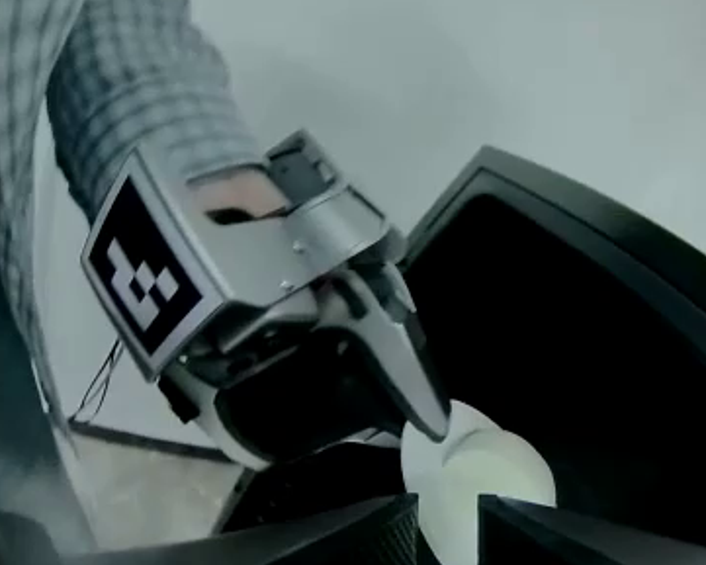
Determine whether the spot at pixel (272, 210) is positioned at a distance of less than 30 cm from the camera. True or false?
true
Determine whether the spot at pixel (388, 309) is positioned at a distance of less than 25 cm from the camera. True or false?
true
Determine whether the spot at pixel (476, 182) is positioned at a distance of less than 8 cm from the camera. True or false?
false
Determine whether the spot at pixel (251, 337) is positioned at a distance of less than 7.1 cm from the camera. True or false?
false
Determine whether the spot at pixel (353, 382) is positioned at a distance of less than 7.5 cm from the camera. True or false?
false
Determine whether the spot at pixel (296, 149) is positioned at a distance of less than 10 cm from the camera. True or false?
false
